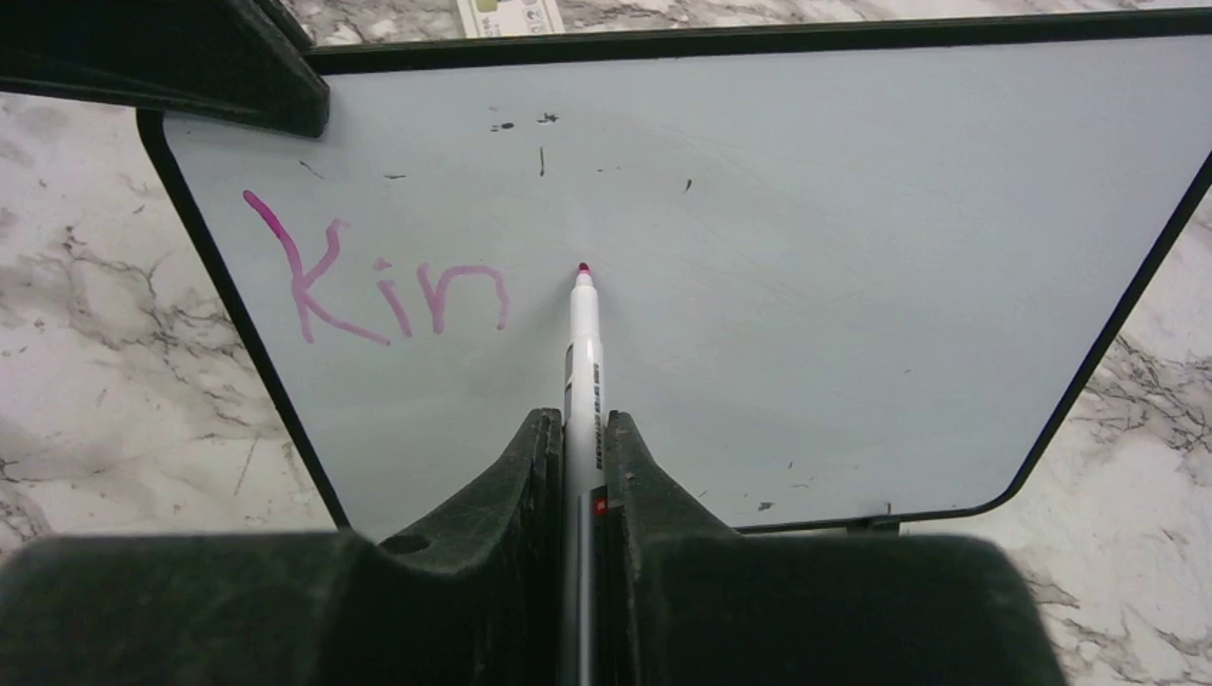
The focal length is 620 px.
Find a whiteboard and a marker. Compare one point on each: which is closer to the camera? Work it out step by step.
Whiteboard: at (861, 222), depth ≈ 18.8 cm
Marker: at (582, 360), depth ≈ 15.6 cm
Compare the depths: 15.6 < 18.8
Answer: marker
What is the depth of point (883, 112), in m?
0.167
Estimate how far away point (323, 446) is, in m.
0.233
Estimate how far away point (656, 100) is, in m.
0.162
